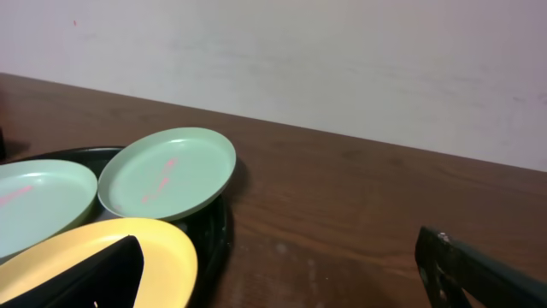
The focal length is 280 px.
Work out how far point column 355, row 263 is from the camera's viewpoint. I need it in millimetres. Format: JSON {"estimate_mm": 310}
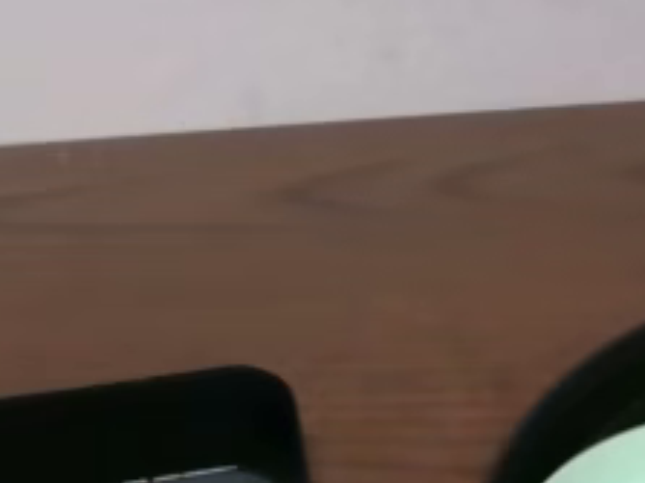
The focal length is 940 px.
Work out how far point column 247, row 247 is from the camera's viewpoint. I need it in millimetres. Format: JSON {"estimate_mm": 498}
